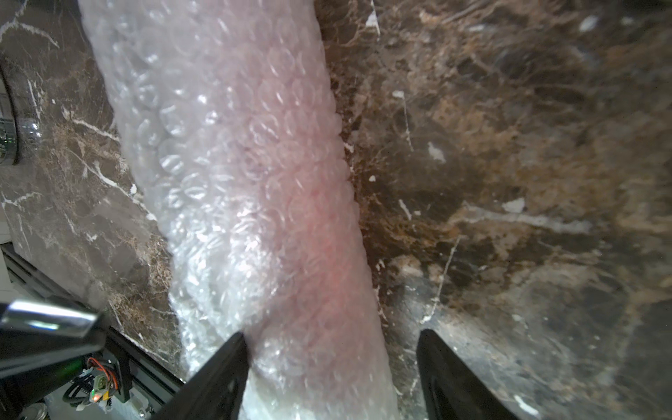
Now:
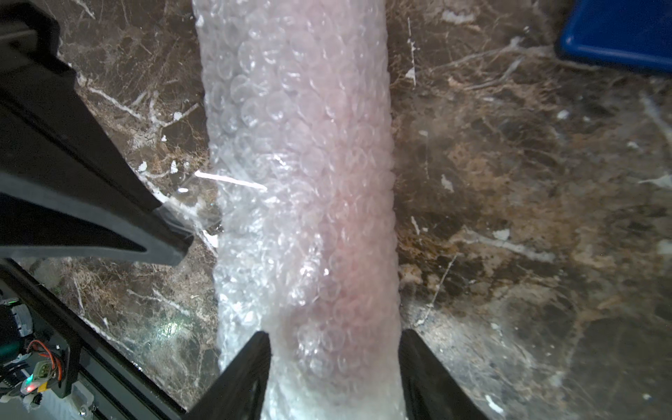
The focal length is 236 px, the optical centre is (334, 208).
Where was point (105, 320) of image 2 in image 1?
[140, 335]
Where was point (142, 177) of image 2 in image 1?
[136, 200]
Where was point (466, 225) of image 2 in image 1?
[466, 200]
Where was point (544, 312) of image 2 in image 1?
[581, 297]
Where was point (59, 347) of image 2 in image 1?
[110, 361]
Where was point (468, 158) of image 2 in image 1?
[459, 115]
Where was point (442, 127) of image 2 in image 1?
[420, 81]
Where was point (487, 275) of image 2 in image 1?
[501, 258]
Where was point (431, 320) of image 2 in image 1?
[439, 316]
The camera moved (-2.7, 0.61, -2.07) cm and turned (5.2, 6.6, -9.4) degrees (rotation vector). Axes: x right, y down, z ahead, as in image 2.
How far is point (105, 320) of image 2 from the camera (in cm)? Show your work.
Same point in image 1: (140, 335)
Lens distortion: small, but non-square pixels can throw off triangulation
Depth by eye ≈ 24.4 cm
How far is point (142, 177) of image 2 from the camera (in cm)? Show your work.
Same point in image 1: (136, 200)
Lens distortion: small
Without the rotation = (136, 200) rotated by (-5.2, -6.6, 9.4) degrees = (89, 184)
Disparity in x = 89 - 142 = -53 px
Pixels from centre = 89 - 334 = -245 px
Depth = (focal length × move right - pixels from centre × move ahead) / disparity = (236 × (-2.7) - (-245) × (-2.07)) / (-53) = (-637.2 - 507.15) / (-53) = -1144.35 / (-53) = 21.6 cm
